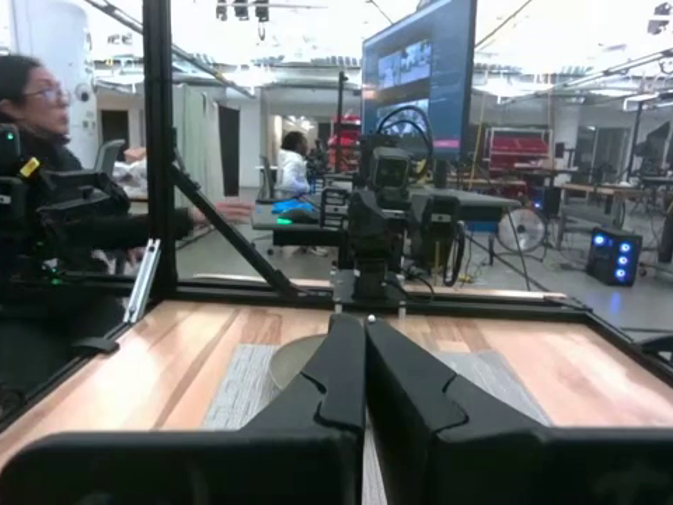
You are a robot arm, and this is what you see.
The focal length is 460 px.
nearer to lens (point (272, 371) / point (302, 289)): Point (272, 371).
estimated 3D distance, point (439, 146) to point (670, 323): 10.3 ft.
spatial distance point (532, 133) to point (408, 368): 17.2 ft.
